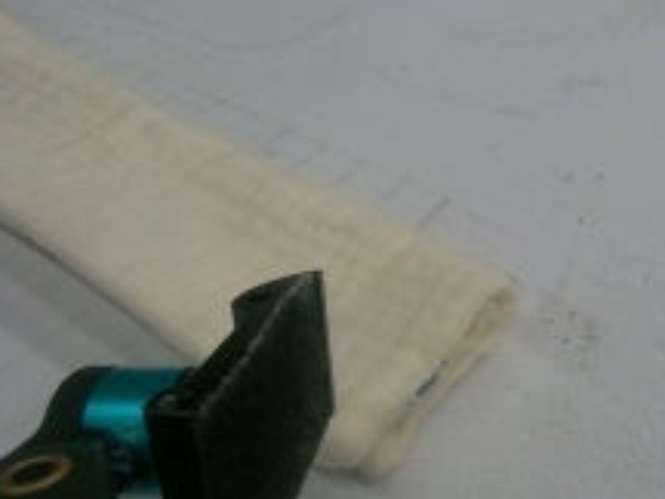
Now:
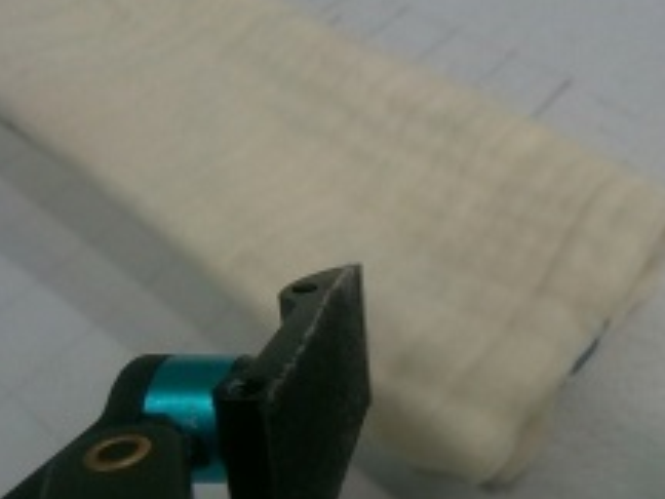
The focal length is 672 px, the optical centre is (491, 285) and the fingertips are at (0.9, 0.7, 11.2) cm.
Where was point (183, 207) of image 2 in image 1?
[148, 287]
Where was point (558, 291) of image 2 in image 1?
[412, 341]
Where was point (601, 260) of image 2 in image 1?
[441, 319]
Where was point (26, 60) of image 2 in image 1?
[33, 184]
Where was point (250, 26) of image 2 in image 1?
[205, 160]
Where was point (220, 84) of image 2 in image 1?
[180, 201]
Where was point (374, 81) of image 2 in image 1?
[295, 200]
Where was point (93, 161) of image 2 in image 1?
[84, 258]
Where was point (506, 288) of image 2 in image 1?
[377, 340]
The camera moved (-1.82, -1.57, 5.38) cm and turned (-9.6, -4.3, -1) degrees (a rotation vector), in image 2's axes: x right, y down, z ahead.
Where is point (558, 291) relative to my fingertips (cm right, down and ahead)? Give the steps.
Same point in image 1: (412, 341)
Lens distortion: small
With the camera's turn undone = (412, 341) rotated by (9.6, 4.3, 1) degrees = (463, 227)
Parallax in x = 463 - 558 = -95 px
Pixels from centre = 463 - 491 = -28 px
Depth = (focal length * move right - pixels from centre * move ahead) / parallax = (672 * (-1.82) - (-28) * 5.38) / (-95) = (-1223.04 - (-150.64)) / (-95) = -1072.4 / (-95) = 11.3 cm
Right of the camera = (x - centre x) * depth / focal length = (558 - 491) * 11.3 / 672 = 1.1 cm
Down from the camera = (y - centre y) * depth / focal length = (291 - 285) * 11.3 / 672 = 0.1 cm
Offset = (right, down, depth) - fingertips = (1.1, 0.1, 11.3) - (0.9, 0.7, 11.2) = (0.2, -0.6, 0.1) cm
Between the fingers? yes
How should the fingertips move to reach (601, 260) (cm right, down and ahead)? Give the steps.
Same point in image 1: (441, 319)
Lens distortion: small
With the camera's turn undone = (441, 319) rotated by (9.6, 4.3, 1) degrees = (492, 206)
Parallax in x = 492 - 601 = -109 px
Pixels from centre = 492 - 491 = 1 px
Depth = (focal length * move right - pixels from centre * move ahead) / parallax = (672 * (-1.82) - 1 * 5.38) / (-109) = (-1223.04 - 5.38) / (-109) = -1228.42 / (-109) = 11.3 cm
Right of the camera = (x - centre x) * depth / focal length = (601 - 491) * 11.3 / 672 = 1.8 cm
Down from the camera = (y - centre y) * depth / focal length = (260 - 285) * 11.3 / 672 = -0.4 cm
Offset = (right, down, depth) - fingertips = (1.8, -0.4, 11.3) - (0.9, 0.7, 11.2) = (0.9, -1.1, 0.1) cm
Between the fingers? maybe
